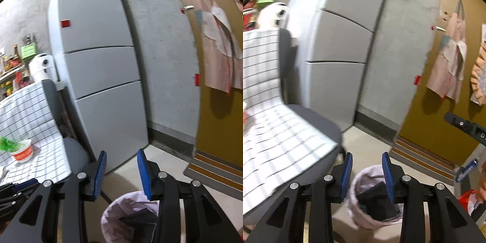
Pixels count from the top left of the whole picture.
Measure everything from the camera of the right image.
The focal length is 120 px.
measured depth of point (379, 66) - 86.5 centimeters
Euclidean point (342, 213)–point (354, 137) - 65.7 centimeters
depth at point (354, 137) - 101.7 centimeters
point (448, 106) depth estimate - 68.5 centimeters
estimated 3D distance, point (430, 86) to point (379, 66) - 44.8 centimeters
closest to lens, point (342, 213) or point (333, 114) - point (342, 213)
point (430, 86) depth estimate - 61.8 centimeters
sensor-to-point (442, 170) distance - 82.2 centimeters
